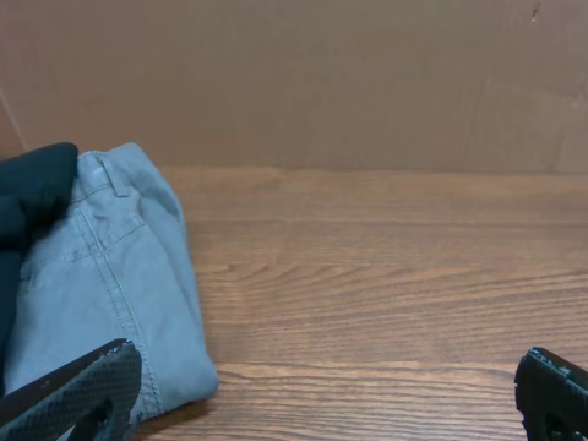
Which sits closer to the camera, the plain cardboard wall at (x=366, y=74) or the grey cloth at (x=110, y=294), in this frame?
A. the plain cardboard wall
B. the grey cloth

B. the grey cloth

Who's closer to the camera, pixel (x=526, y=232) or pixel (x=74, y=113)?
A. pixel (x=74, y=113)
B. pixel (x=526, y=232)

B. pixel (x=526, y=232)

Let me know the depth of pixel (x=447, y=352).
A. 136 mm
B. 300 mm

B. 300 mm

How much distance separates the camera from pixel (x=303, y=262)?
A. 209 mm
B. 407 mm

B. 407 mm

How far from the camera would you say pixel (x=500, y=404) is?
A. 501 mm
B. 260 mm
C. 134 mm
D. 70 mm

B. 260 mm

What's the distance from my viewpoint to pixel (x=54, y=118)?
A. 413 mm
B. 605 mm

B. 605 mm

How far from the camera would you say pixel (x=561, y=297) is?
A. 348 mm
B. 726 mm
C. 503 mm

A. 348 mm

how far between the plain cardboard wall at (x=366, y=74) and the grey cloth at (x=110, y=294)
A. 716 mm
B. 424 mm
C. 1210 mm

B. 424 mm

